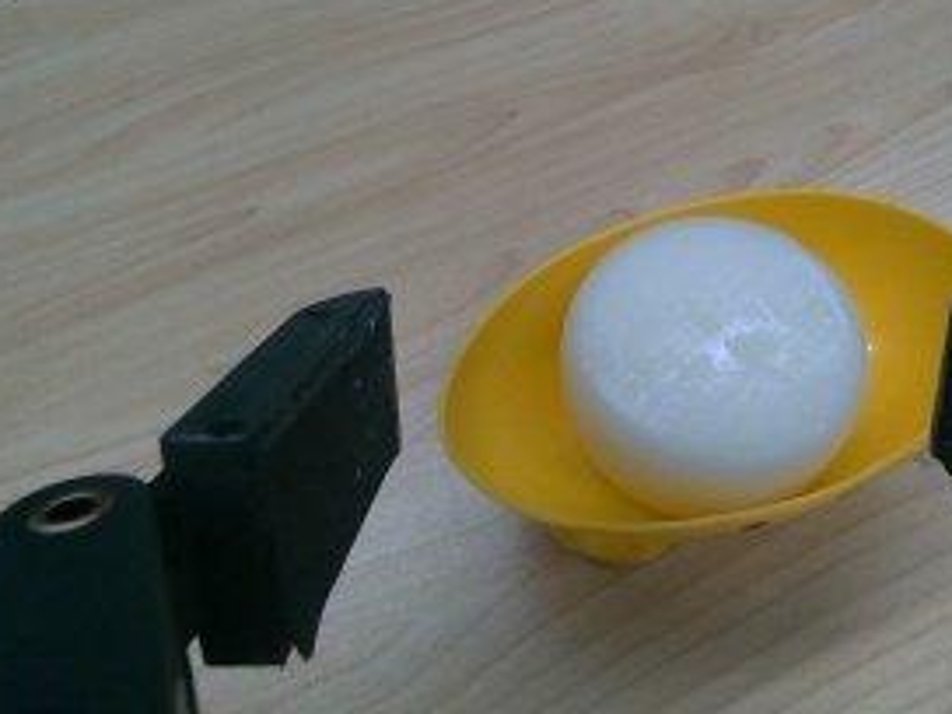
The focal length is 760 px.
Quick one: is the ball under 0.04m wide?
no
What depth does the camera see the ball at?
0.156m from the camera.
